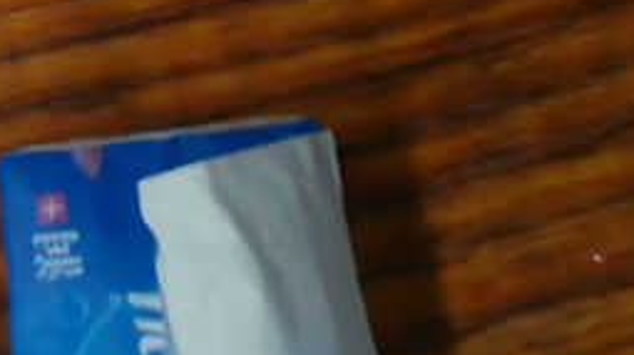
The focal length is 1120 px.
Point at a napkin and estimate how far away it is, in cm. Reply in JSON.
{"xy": [254, 296], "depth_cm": 29.1}
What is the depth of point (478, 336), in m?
0.364
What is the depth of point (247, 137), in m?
0.315
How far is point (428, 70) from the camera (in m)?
0.367
